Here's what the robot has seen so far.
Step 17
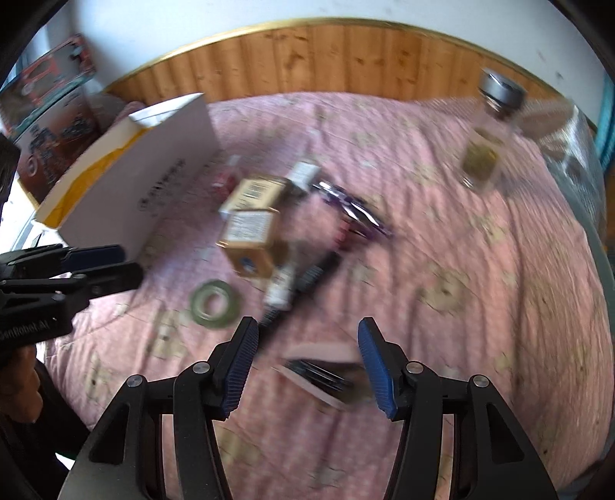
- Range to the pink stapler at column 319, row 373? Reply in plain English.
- Close to 159 mm.
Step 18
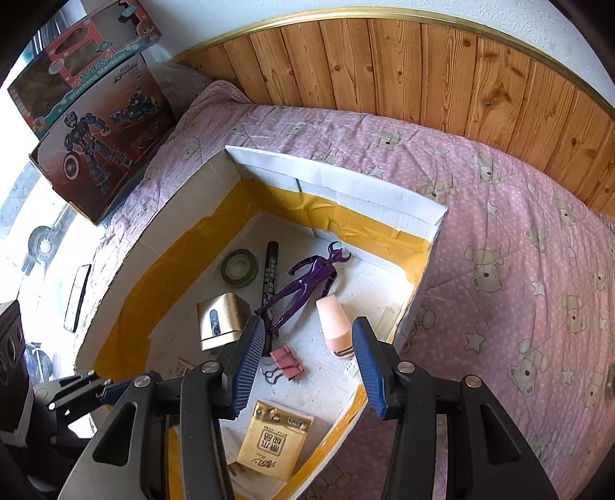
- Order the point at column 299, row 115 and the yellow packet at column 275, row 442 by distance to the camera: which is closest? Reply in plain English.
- The nearer one is the yellow packet at column 275, row 442.
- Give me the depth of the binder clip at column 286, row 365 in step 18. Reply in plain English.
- It's 213 mm away.
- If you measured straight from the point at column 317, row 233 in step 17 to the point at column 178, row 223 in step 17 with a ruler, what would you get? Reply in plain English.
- Somewhere around 189 mm.
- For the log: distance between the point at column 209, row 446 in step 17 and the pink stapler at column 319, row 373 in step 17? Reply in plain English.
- About 127 mm apart.
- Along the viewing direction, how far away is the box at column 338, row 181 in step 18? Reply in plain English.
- Somewhere near 172 mm.
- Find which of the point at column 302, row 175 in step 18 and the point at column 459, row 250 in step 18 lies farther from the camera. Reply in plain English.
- The point at column 459, row 250 in step 18.
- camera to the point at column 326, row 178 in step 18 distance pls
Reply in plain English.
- Estimated at 177 mm.
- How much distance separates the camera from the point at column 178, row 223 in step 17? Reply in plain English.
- Maybe 284 mm.
